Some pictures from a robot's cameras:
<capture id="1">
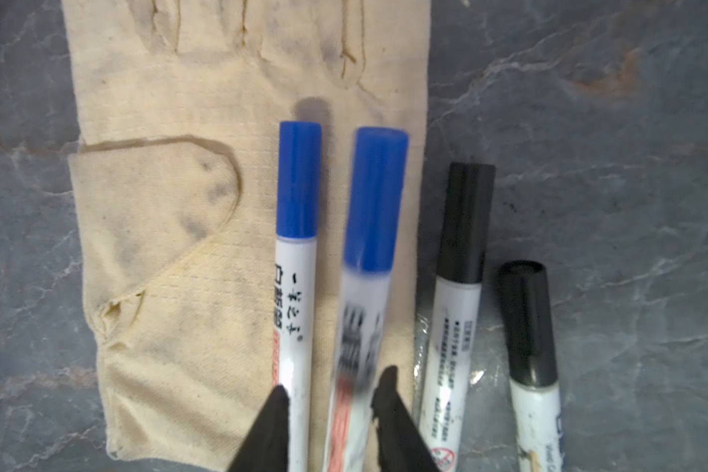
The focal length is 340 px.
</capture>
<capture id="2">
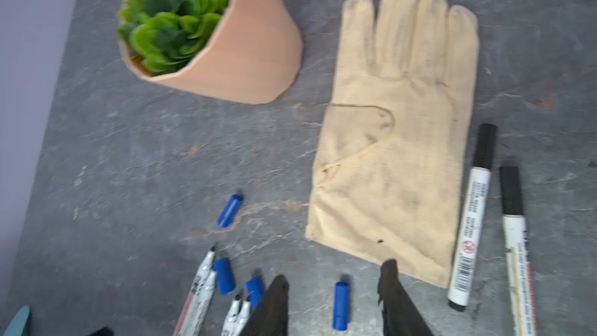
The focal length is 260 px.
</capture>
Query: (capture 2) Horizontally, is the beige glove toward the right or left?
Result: Right.
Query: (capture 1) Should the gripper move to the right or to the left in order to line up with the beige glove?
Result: Left.
